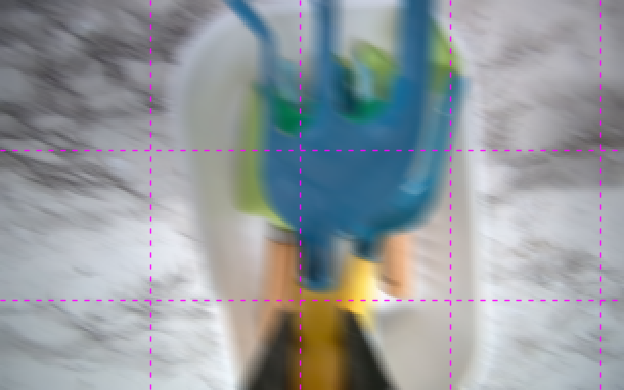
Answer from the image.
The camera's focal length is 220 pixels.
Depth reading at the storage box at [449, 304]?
From where the picture was taken, the storage box at [449, 304] is about 16.7 centimeters away.
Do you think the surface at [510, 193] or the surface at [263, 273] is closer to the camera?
Of the surface at [510, 193] and the surface at [263, 273], the camera is closer to the surface at [263, 273].
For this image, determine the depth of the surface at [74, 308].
From the lens, the surface at [74, 308] is about 16.8 centimeters away.
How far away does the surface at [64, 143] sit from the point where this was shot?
The z-distance from the camera to the surface at [64, 143] is 15.5 centimeters.
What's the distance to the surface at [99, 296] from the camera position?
Looking through the camera, the surface at [99, 296] is about 17.0 centimeters away.
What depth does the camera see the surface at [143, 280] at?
The surface at [143, 280] is at a depth of 17.3 centimeters.
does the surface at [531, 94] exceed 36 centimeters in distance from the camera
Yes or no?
No
